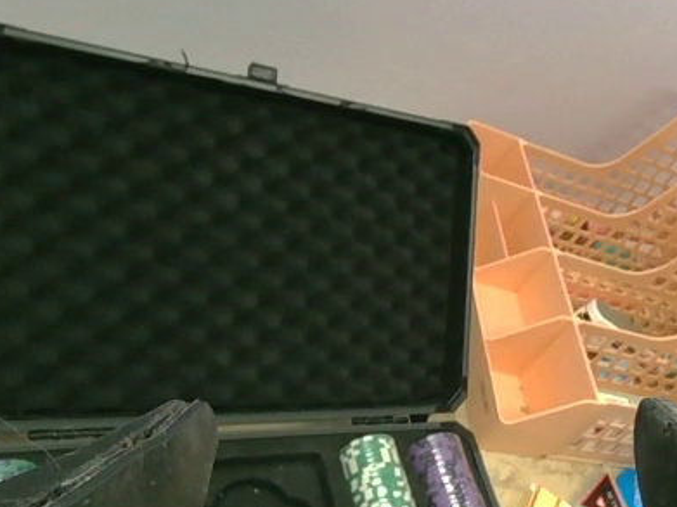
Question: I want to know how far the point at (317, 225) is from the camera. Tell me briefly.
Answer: About 50.9 cm from the camera.

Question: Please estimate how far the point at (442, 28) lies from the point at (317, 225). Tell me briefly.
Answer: Roughly 28.4 cm in a straight line.

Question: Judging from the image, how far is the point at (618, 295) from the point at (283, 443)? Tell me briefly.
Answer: Around 39.2 cm, point to point.

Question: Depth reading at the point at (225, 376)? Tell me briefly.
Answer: 47.4 cm from the camera.

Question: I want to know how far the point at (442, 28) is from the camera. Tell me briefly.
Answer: Roughly 69.0 cm.

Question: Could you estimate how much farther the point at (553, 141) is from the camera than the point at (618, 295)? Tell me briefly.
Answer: The gap is 12.4 cm.

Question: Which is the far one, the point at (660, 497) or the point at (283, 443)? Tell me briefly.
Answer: Farther: the point at (283, 443)

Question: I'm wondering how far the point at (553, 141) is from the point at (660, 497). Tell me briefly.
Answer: Straight line: 74.2 cm.

